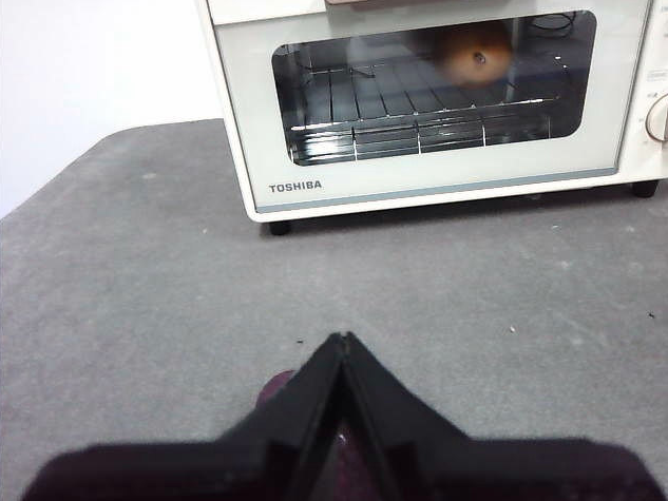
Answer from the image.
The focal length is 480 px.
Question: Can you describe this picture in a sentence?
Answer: A dark gripper reaches over a dark reddish-purple object on a grey surface, with a white Toshiba toaster oven standing behind it.

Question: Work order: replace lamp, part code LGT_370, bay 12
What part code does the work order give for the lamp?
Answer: LGT_370

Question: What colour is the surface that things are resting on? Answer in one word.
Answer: Grey

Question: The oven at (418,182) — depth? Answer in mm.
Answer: 385

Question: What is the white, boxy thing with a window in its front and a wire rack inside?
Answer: It is a toaster oven.

